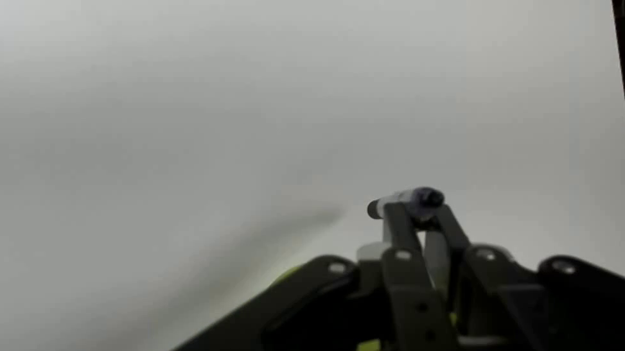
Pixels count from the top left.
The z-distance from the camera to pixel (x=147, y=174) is 0.230 m.
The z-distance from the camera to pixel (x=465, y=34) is 0.386 m.
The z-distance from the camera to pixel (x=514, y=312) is 0.094 m.
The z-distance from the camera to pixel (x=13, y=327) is 0.200 m.
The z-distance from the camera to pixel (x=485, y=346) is 0.094 m.
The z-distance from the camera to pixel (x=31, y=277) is 0.203 m.
